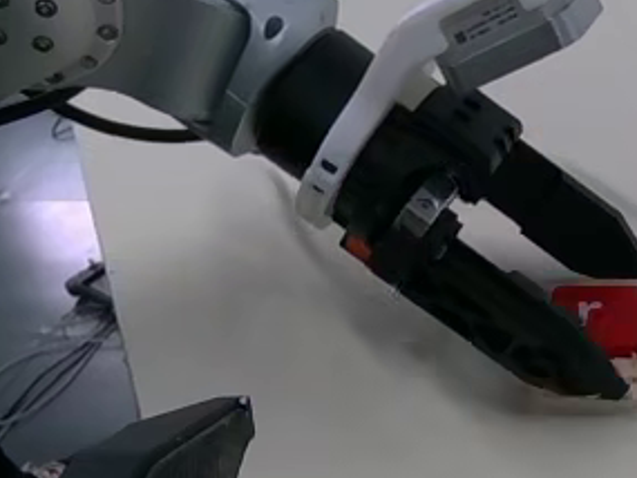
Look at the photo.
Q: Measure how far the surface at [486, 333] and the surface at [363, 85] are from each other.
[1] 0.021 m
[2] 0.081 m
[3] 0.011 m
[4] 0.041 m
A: 2
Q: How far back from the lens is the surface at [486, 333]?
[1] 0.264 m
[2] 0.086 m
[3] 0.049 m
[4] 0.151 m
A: 1
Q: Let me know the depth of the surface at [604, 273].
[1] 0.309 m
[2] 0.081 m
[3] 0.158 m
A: 1
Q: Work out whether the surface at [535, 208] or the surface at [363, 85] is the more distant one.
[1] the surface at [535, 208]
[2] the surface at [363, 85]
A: 1
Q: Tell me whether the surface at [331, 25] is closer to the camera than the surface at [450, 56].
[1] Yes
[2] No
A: 2
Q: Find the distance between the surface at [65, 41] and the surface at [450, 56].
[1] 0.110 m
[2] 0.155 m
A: 1
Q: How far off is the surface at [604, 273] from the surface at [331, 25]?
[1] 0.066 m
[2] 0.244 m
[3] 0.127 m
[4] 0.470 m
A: 3
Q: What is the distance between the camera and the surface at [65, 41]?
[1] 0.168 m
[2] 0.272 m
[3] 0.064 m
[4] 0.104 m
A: 2
